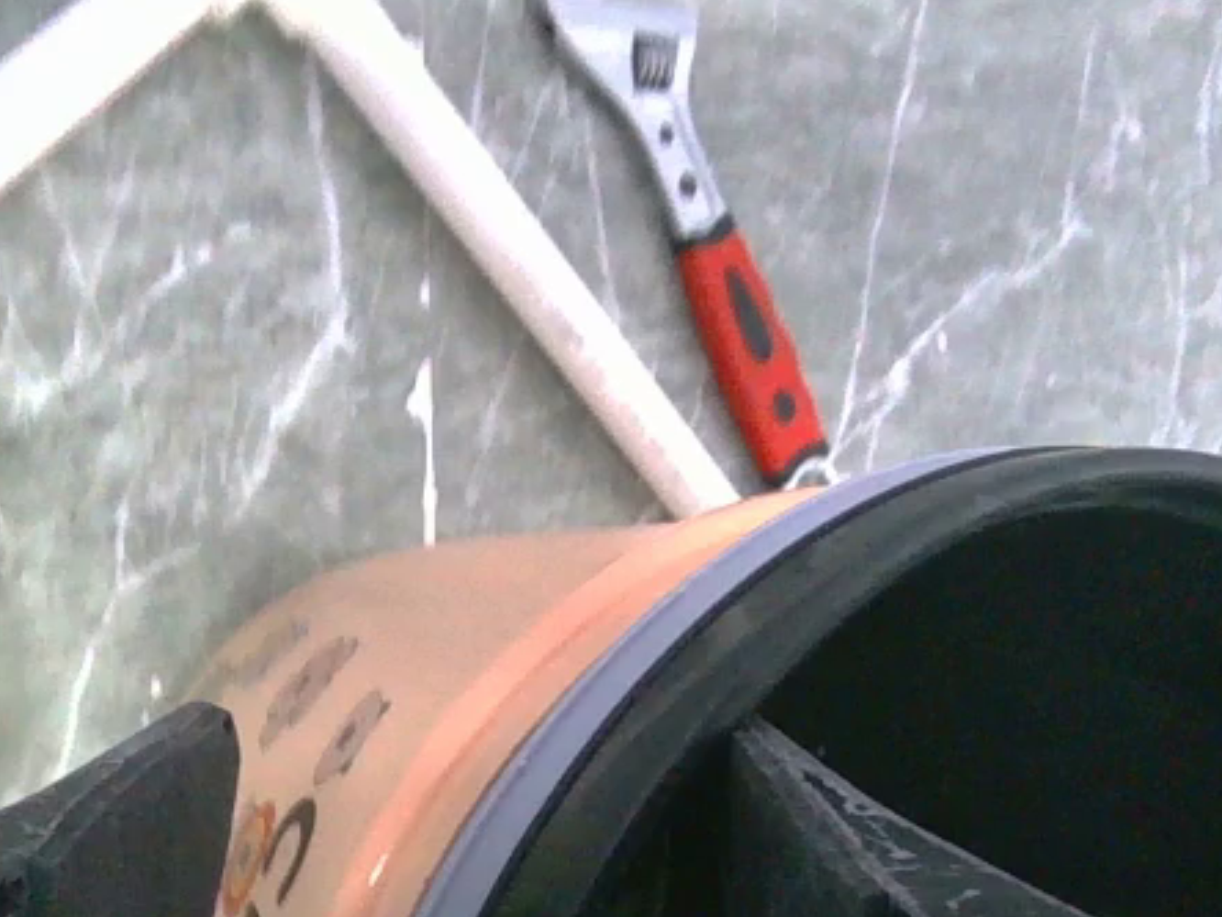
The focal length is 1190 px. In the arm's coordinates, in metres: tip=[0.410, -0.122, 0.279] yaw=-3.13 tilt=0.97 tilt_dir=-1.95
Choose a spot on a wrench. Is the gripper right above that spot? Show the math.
Wrench: at (628, 37)
Going straight down, the gripper lands at: (468, 728)
Offset right in the picture ~ 0.183 m
Offset up in the picture ~ 0.219 m
Picture right, in the arm's axes = (cos(yaw), sin(yaw)) = (cos(-3.13), sin(-3.13)) = (-1.000, -0.012)
Picture up, in the arm's axes = (-sin(yaw), cos(yaw)) = (0.012, -1.000)
Move = offset right * picture right + offset up * picture up = 0.183 * (-1.000, -0.012) + 0.219 * (0.012, -1.000) = (-0.180, -0.221) m
Target = tip + move = (0.410, -0.122) + (-0.180, -0.221) = (0.230, -0.343) m
Length of the move = sqrt((-0.180)**2 + (-0.221)**2) = 0.285 m
Lined up (within 0.02 m)? 0.285 >= 0.02, so no
